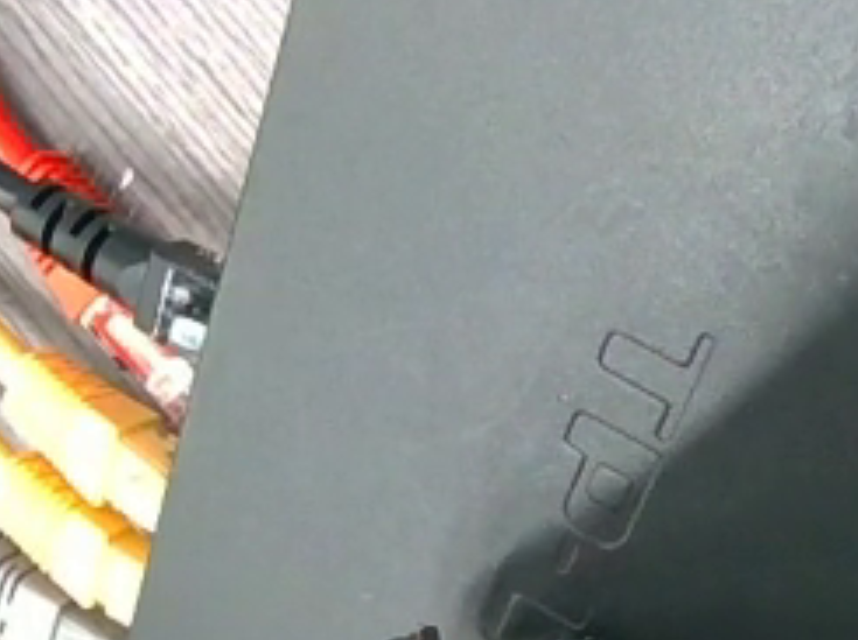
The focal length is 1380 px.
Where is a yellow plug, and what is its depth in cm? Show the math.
Pixel: (106, 442)
Edge pixels: (65, 477), (117, 394)
Apparent span = sqrt((117 - 65)^2 + (477 - 394)^2) = 98 px
Actual span: about 1.4 cm
Distance = focal length * actual span / apparent span = 1380 * 1.4 / 98 = 19.7 cm
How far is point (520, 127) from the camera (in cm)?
13.2
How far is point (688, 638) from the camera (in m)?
0.143
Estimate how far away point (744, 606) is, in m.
0.140
